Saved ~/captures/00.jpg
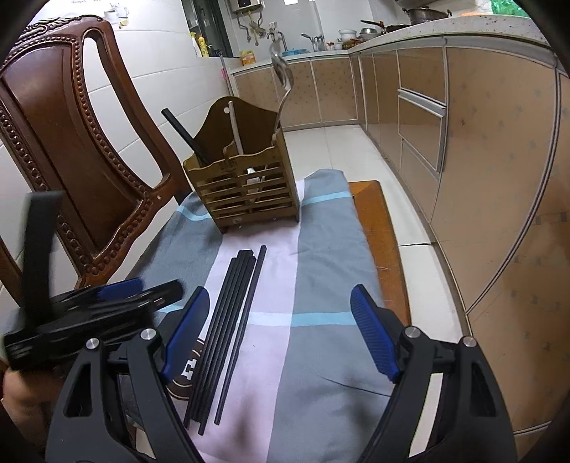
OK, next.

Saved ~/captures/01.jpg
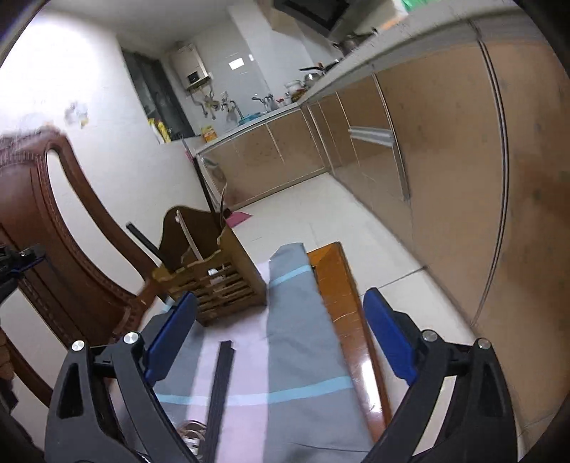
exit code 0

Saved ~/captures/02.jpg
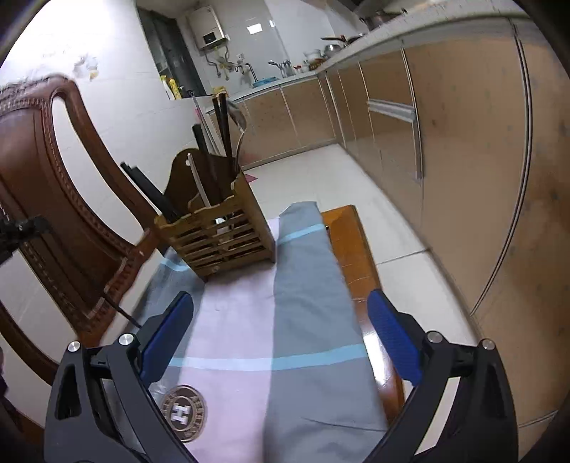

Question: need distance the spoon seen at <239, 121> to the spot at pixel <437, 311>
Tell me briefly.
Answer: About 740 mm.

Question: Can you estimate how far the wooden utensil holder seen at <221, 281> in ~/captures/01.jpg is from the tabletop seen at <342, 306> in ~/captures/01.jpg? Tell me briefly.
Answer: Approximately 182 mm.

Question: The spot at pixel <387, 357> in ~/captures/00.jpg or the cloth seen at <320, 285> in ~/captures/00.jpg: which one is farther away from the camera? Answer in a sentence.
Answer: The cloth seen at <320, 285> in ~/captures/00.jpg, it's more distant.

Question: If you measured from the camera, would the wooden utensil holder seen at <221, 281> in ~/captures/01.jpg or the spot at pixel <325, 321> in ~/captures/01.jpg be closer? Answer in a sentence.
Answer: The spot at pixel <325, 321> in ~/captures/01.jpg sits closer.

